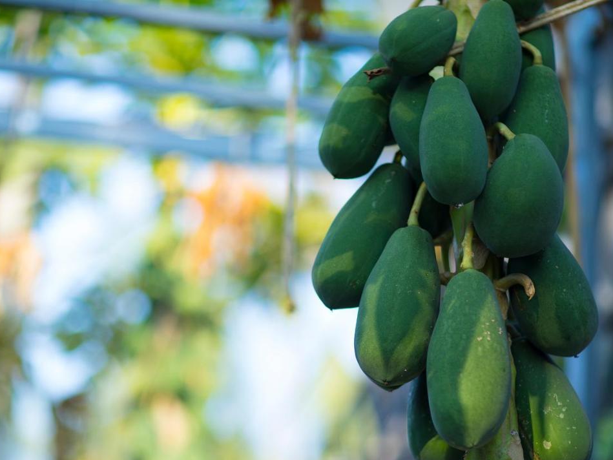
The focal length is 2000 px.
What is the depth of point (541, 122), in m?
2.20
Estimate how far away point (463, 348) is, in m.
2.01
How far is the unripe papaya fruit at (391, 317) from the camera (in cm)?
209.1
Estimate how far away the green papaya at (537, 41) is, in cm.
230.1
